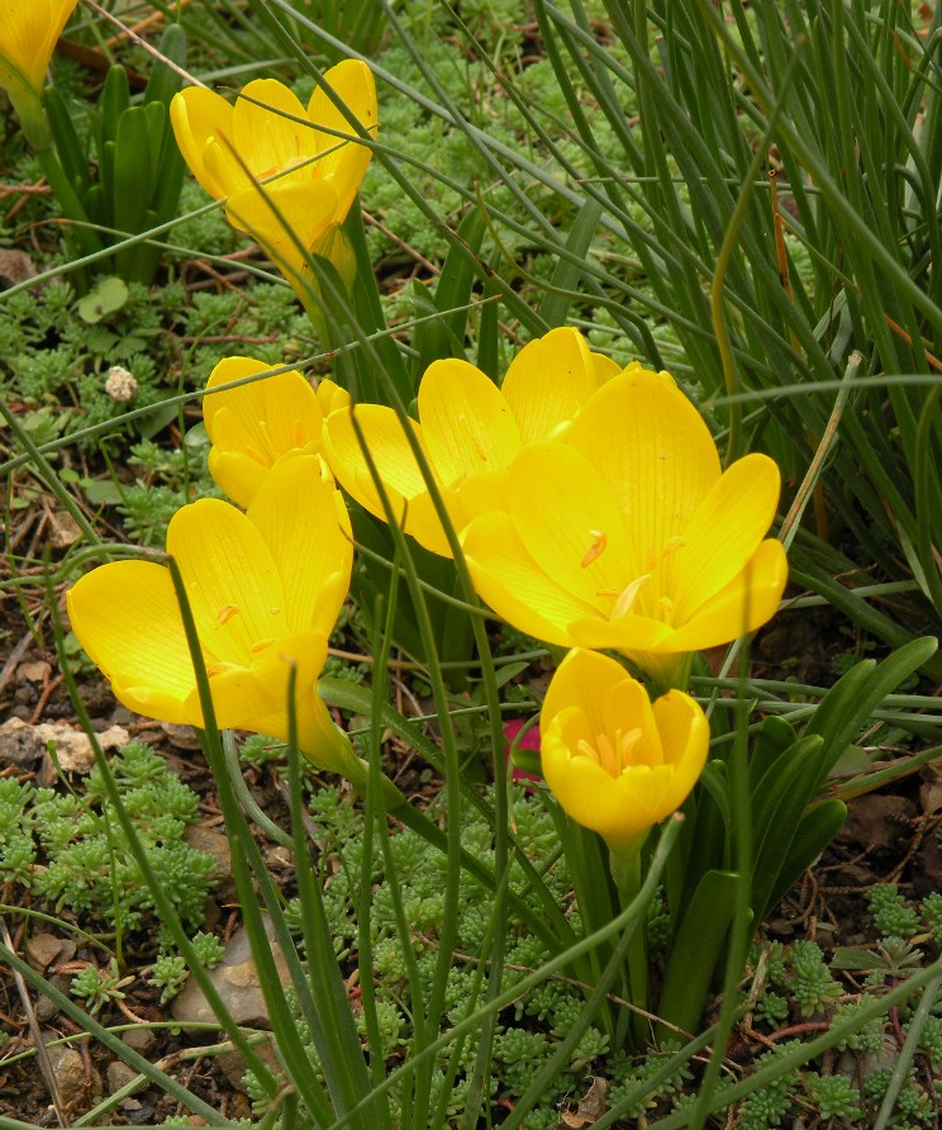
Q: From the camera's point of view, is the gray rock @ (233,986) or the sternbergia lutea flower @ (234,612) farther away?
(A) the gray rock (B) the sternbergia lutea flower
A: (A) the gray rock
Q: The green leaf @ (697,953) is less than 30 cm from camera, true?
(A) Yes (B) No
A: (B) No
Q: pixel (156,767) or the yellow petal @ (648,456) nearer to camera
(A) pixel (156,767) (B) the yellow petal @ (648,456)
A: (B) the yellow petal @ (648,456)
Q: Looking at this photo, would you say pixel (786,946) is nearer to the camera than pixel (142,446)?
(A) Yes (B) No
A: (A) Yes
